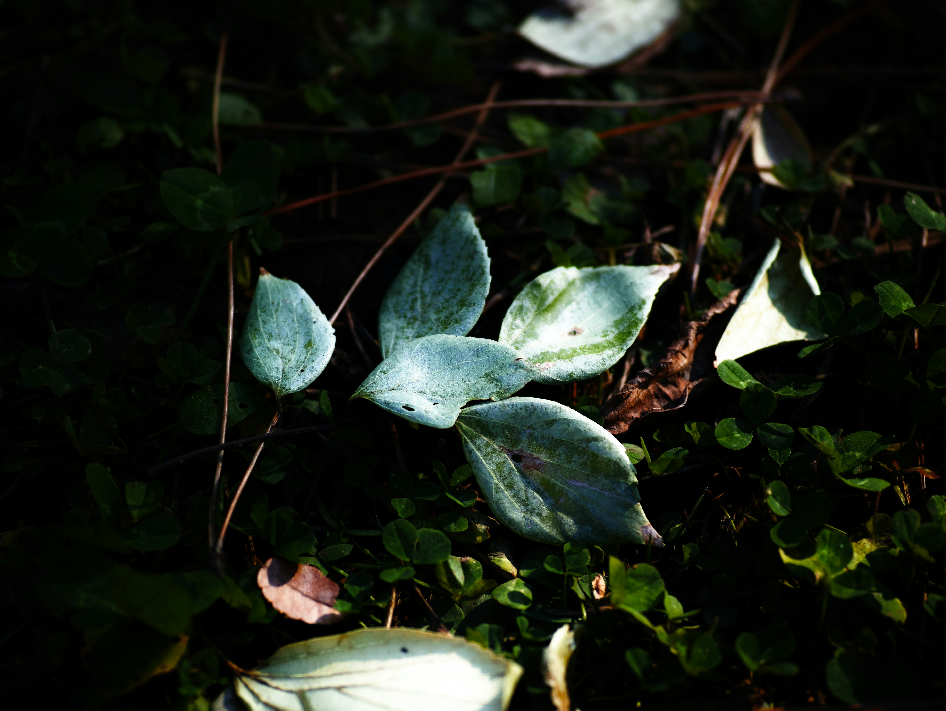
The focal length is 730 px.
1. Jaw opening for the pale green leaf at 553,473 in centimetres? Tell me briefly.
The pale green leaf at 553,473 is roughly 2.5 cm across.
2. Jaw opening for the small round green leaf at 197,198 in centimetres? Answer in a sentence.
The small round green leaf at 197,198 is roughly 1.8 cm across.
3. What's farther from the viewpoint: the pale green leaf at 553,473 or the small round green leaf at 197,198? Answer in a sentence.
Of the two, the pale green leaf at 553,473 and the small round green leaf at 197,198, the farther is the small round green leaf.
